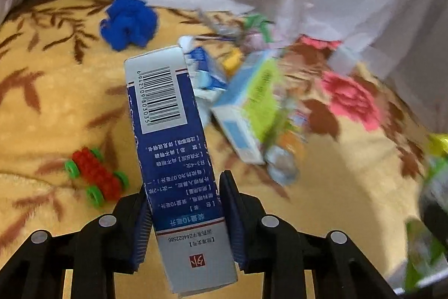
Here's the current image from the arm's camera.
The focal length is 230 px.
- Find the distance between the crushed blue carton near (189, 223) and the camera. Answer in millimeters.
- 90 mm
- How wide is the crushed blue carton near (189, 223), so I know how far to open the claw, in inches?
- 1 in
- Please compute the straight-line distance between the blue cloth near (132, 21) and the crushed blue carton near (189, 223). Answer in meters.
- 0.31 m
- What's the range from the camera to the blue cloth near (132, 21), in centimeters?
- 32 cm
